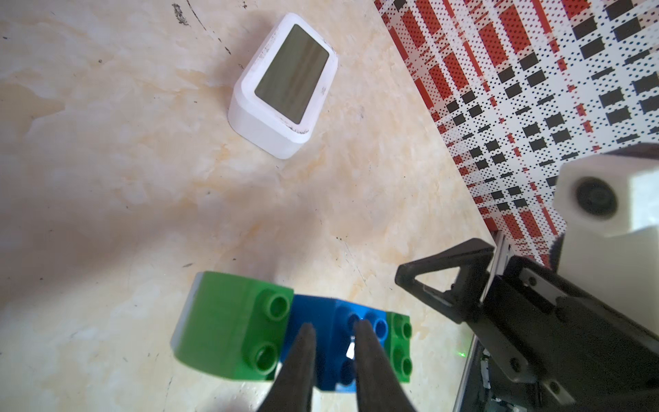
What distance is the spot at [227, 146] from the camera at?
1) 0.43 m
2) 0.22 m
2

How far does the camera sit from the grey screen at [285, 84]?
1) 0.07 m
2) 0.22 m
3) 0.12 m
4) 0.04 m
2

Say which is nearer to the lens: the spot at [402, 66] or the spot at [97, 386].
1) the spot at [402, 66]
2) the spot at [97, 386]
2

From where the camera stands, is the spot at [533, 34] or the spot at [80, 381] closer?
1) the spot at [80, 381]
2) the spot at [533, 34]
1

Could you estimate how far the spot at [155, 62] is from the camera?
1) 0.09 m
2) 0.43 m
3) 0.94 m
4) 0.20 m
4

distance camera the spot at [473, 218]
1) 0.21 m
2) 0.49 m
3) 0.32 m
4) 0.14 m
2

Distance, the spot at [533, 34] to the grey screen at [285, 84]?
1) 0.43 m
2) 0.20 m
1

